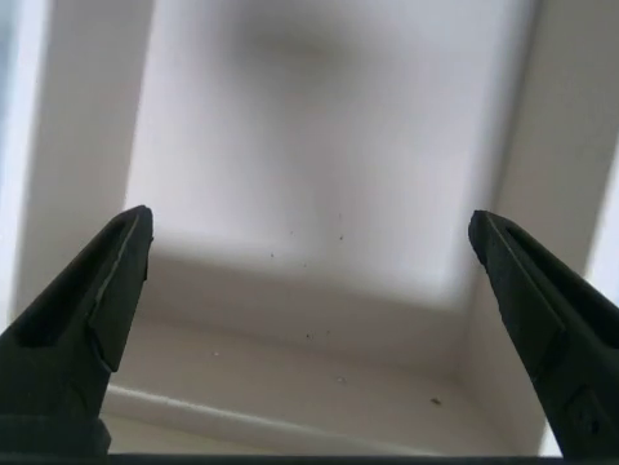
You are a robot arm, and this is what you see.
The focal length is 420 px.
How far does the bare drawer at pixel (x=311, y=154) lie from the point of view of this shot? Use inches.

14.5 in

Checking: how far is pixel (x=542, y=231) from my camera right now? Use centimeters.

27.6 cm

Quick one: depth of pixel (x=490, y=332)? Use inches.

12.5 in

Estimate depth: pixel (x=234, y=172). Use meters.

0.371 m

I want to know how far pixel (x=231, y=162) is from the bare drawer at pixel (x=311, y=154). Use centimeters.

7.0 cm

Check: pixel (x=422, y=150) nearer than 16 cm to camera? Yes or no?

No

